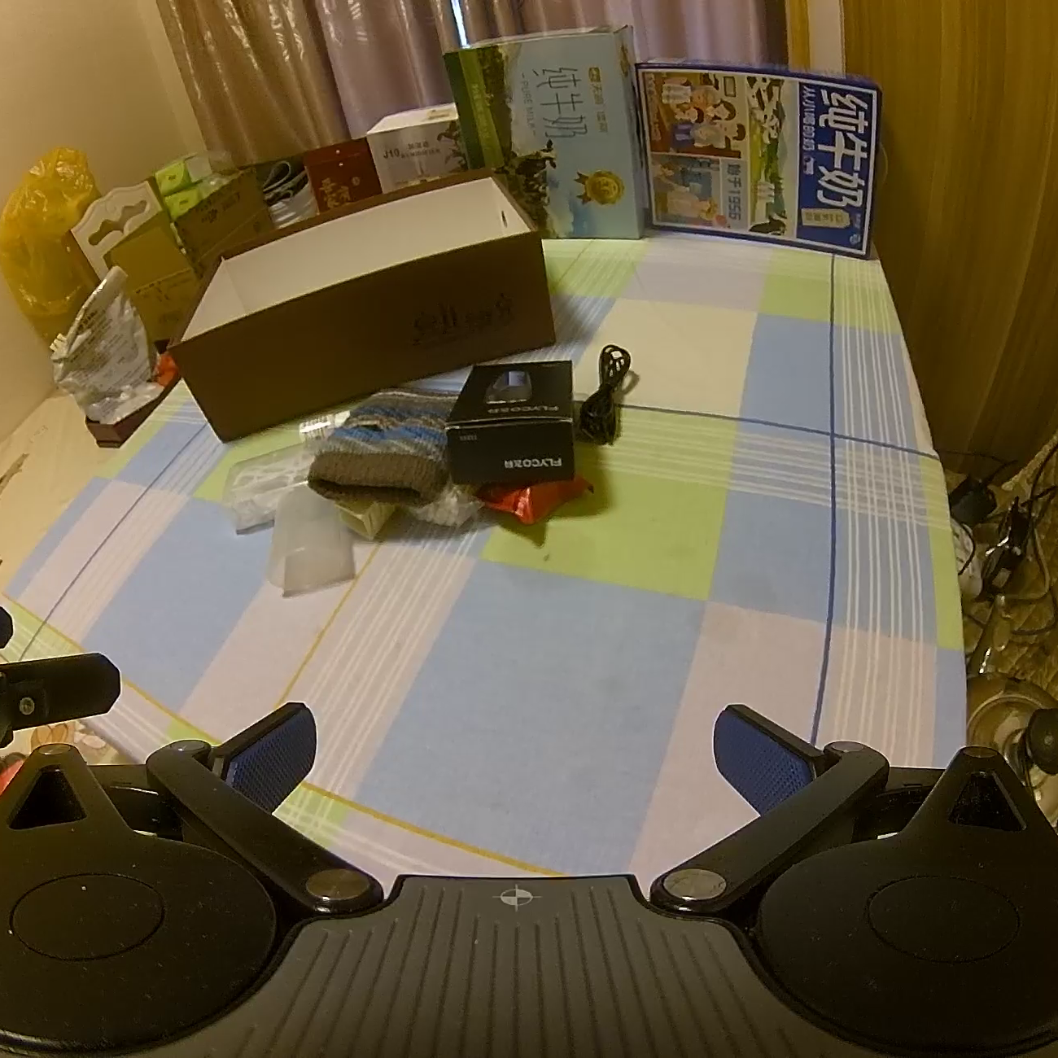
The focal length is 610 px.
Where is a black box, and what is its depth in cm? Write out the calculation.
Position in the image: (509, 427)
Endpoints: (446, 425), (573, 420)
Span in pixels = sqrt((573 - 446)^2 + (425 - 420)^2) = 127 px
True span: about 7.9 cm
Depth = focal length * true span / span in pixels = 610 * 7.9 / 127 = 37.9 cm
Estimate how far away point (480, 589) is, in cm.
39.0
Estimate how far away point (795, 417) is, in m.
0.443
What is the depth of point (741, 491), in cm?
40.6
